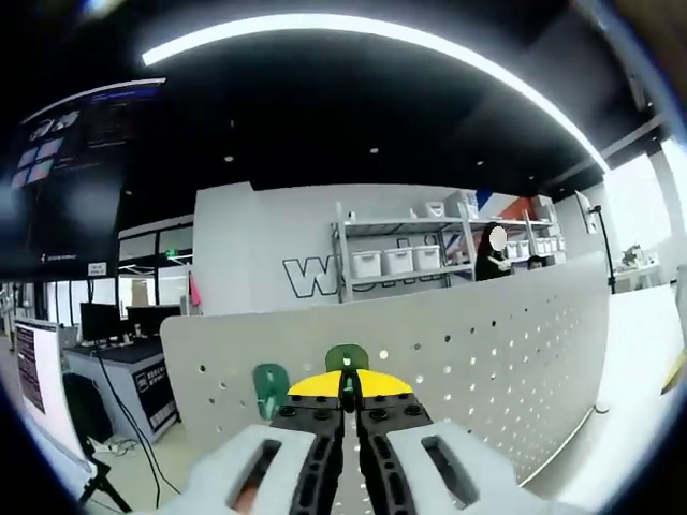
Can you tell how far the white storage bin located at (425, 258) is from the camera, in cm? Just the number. 223.9
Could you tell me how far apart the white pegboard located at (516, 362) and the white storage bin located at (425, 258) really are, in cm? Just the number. 218.5
